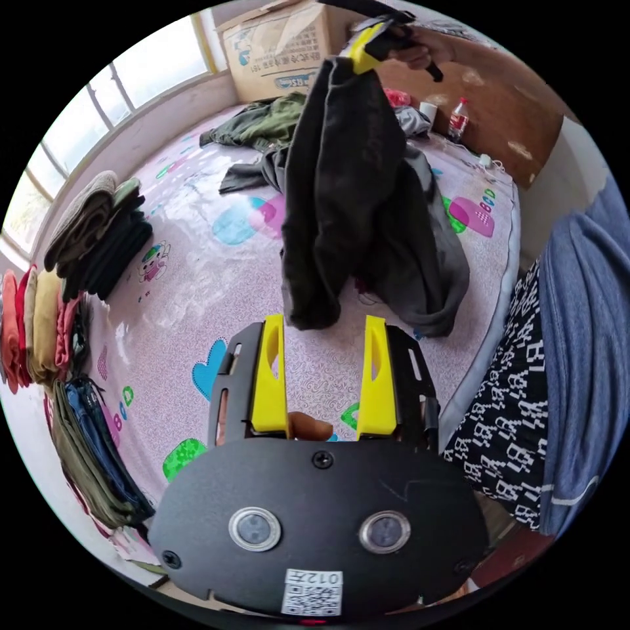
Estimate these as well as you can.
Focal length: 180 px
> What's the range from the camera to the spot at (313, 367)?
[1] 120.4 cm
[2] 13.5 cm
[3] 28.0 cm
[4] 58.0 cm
[3] 28.0 cm
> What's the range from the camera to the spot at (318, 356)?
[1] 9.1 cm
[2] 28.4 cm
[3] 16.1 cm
[2] 28.4 cm
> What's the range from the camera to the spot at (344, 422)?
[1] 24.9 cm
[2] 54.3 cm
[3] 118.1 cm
[1] 24.9 cm
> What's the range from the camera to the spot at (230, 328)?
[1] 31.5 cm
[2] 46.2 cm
[1] 31.5 cm
